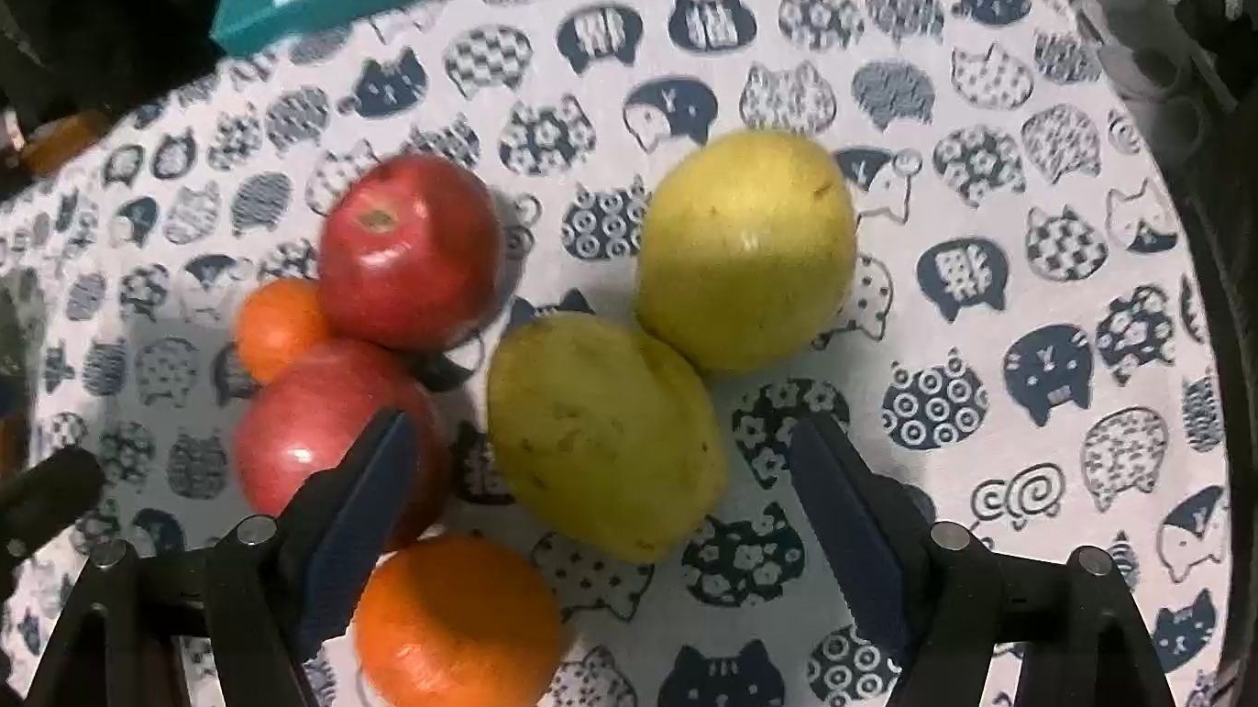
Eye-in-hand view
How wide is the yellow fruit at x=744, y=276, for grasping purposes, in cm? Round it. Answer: ~6 cm.
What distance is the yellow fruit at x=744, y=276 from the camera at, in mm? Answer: ~150 mm.
